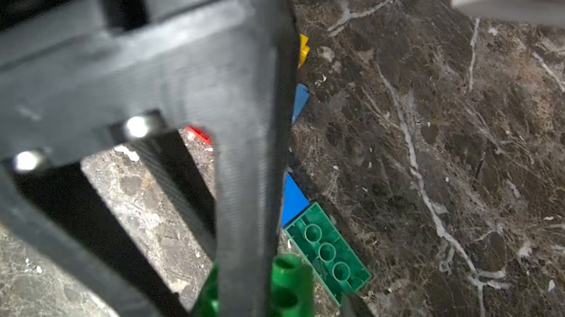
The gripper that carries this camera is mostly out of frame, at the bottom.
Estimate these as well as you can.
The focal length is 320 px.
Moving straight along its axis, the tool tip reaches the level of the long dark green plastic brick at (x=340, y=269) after 4 in.
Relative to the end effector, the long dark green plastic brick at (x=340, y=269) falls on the right.
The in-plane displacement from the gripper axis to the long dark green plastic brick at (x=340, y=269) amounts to 2 in right and 4 in down.
